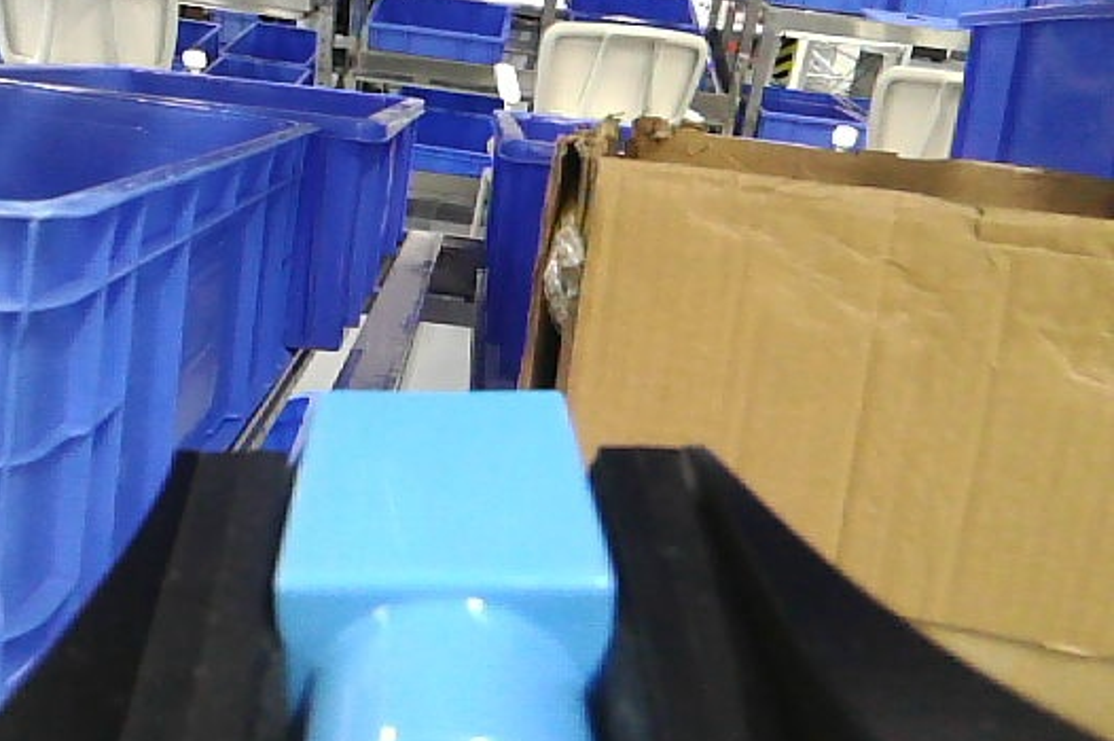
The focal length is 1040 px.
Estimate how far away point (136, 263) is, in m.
0.370
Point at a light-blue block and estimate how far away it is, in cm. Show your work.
Position in the image: (447, 583)
Edges: (276, 587), (613, 587)
Size in the image = 613 - 276 = 337 px
Actual size: about 2.8 cm
Distance = focal length * actual size / size in the image = 1040 * 2.8 / 337 = 8.6 cm
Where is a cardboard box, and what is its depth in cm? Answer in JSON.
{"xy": [882, 329], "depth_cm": 38.2}
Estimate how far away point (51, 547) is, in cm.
34.5
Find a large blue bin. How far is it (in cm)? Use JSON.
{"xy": [24, 286], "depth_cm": 30.2}
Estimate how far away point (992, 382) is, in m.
0.376
